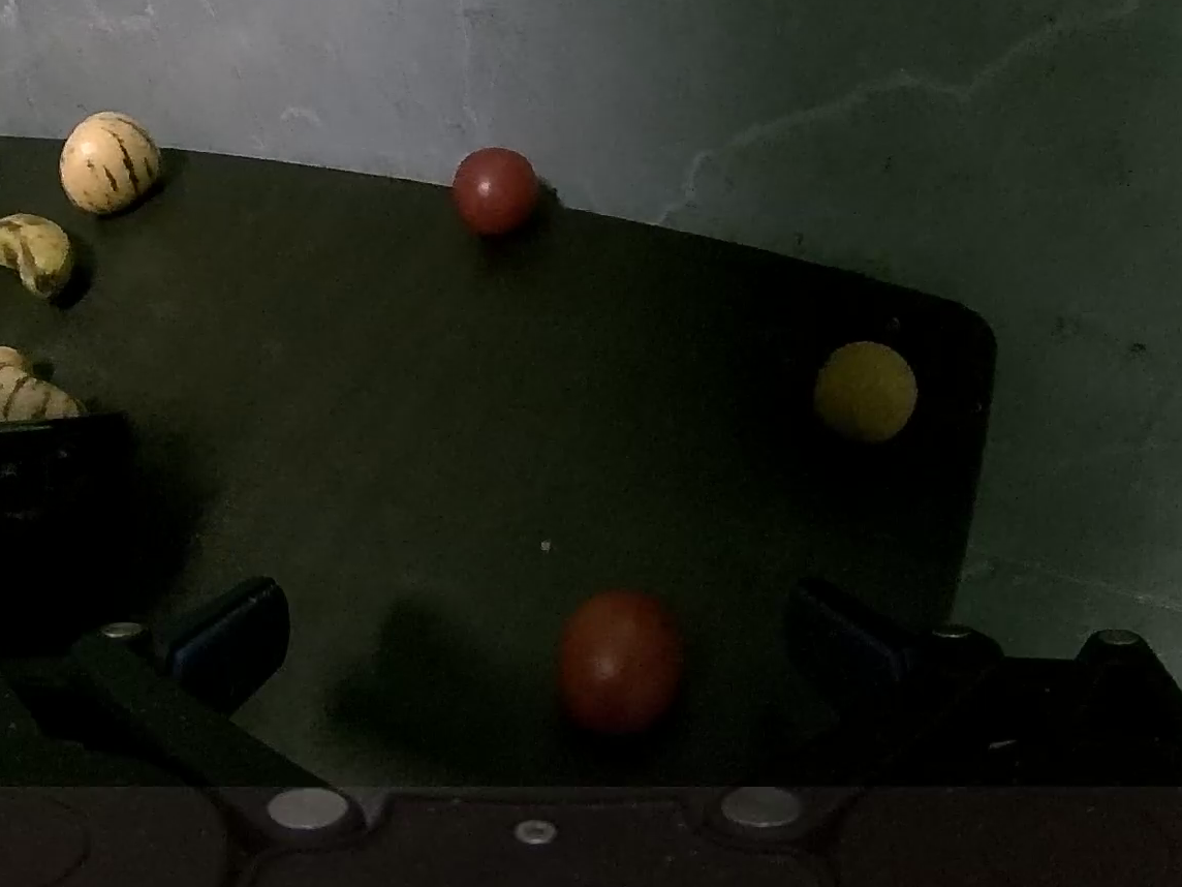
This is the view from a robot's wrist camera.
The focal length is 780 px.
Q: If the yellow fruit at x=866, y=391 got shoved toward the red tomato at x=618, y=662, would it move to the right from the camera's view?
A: no
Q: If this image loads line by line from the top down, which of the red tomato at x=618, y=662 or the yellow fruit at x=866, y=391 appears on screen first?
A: the yellow fruit
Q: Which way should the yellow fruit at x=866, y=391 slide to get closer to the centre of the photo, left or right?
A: left
